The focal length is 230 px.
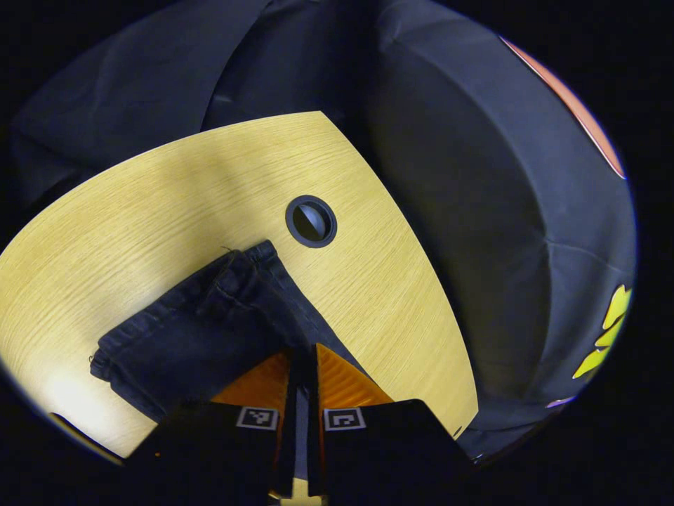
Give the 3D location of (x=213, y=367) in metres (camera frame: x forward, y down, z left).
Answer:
(0.115, 0.087, 0.079)

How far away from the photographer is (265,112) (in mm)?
344

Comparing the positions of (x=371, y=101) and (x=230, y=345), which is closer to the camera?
(x=230, y=345)

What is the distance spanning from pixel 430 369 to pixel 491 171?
31.1 cm

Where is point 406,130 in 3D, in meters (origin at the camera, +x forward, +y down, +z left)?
(0.239, -0.177, -0.093)

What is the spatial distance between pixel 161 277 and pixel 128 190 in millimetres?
82

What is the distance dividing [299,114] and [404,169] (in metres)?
0.16

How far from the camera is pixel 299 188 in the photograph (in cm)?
20.4

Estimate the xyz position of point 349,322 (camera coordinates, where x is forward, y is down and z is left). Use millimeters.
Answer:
(200, 73, -13)

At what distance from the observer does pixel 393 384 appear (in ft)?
0.72

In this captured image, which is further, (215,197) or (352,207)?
(352,207)

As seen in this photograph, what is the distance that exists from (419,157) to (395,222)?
10.4 cm

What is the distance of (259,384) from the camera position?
0.09 metres

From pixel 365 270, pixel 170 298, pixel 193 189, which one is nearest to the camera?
pixel 170 298

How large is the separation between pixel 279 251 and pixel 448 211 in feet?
0.76

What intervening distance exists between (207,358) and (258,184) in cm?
16.1

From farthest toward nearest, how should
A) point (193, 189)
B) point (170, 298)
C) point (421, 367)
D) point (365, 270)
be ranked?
point (421, 367) > point (365, 270) > point (193, 189) > point (170, 298)

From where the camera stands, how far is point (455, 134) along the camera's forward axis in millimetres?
203

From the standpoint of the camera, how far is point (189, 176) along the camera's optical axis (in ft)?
0.46

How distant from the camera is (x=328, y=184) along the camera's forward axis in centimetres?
22.9

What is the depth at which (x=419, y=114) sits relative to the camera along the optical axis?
0.21 m

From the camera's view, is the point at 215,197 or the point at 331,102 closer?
the point at 215,197

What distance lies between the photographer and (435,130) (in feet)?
0.70
